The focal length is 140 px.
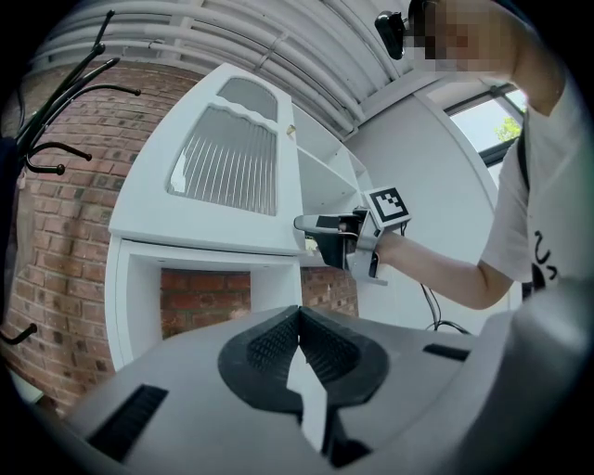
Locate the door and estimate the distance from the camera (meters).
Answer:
(228,176), 0.214 meters

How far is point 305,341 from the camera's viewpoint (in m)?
0.092

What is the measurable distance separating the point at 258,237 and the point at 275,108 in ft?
1.433

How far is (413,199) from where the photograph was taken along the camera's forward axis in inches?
34.70

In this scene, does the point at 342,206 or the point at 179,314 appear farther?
the point at 342,206

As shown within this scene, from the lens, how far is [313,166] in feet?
1.528

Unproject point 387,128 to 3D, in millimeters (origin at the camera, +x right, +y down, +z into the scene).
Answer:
(918, -1096, 1062)

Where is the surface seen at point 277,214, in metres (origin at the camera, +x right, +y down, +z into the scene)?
(-0.035, -0.039, 0.249)

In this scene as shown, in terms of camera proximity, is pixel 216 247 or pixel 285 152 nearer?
pixel 216 247

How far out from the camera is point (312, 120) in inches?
21.88

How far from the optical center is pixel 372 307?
746mm

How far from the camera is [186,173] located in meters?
0.169

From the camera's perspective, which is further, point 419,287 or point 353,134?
point 353,134

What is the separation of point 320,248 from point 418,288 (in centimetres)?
101.9

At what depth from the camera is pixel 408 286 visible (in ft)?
2.732

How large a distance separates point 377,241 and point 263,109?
0.445 m

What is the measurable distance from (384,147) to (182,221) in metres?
1.604

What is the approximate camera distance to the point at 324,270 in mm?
780
